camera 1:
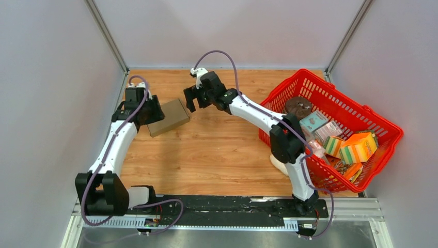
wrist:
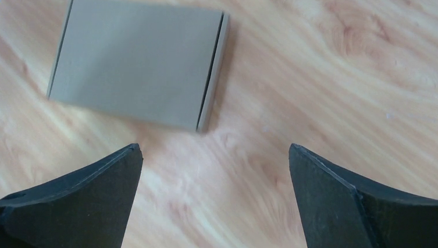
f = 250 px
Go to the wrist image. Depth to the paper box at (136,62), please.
280 mm
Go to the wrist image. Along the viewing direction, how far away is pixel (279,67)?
282 mm
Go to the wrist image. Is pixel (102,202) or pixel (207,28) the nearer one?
pixel (102,202)
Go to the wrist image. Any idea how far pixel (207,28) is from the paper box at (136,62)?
88 mm
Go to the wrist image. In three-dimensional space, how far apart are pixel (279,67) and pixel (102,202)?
235 mm
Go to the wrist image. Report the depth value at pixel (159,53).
277 mm
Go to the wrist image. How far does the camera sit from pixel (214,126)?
291 mm
